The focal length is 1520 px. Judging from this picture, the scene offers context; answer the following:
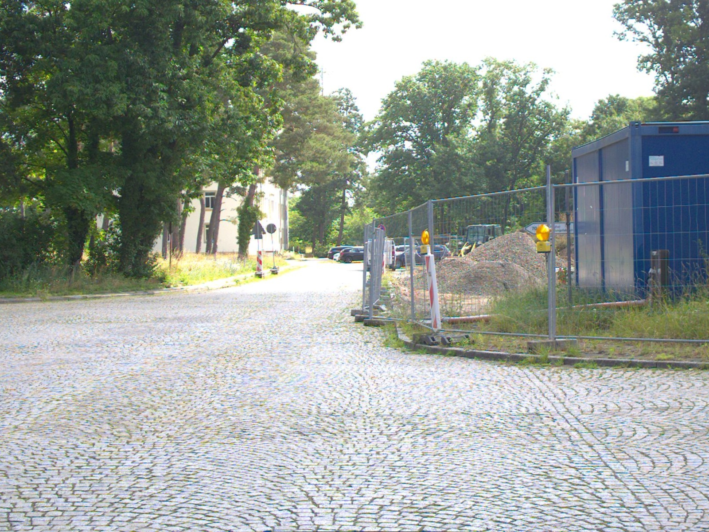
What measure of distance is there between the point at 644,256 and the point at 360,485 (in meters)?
13.5

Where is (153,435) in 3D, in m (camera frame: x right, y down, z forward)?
(-1.56, 1.31, 11.80)

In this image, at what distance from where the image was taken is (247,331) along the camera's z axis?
84.8ft

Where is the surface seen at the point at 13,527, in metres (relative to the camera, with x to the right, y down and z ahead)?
(-1.83, 1.39, 8.15)

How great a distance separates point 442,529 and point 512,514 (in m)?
0.53

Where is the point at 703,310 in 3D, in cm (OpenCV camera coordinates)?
(434, 54, 1887)

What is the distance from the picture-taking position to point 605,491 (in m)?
9.16

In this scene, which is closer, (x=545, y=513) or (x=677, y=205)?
(x=545, y=513)

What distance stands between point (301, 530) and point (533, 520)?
1280 millimetres

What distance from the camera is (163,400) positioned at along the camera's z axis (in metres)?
14.3

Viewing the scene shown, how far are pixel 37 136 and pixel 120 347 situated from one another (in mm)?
32525

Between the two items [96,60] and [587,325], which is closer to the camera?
[587,325]

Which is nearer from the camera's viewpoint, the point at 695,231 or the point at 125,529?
the point at 125,529

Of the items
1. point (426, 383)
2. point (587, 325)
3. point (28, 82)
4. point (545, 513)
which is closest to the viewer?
point (545, 513)

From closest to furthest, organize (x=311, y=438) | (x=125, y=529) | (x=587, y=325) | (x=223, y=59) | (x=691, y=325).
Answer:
1. (x=125, y=529)
2. (x=311, y=438)
3. (x=691, y=325)
4. (x=587, y=325)
5. (x=223, y=59)

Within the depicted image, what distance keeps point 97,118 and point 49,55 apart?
3.22 metres

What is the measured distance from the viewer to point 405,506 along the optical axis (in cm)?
882

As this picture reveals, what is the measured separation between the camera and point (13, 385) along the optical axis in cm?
1597

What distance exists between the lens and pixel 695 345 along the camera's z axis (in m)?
18.2

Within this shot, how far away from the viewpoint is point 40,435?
468 inches

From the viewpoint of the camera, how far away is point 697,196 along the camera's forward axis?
2193 centimetres

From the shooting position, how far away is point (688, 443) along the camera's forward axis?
11.2 metres

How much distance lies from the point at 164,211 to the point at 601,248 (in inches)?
1251
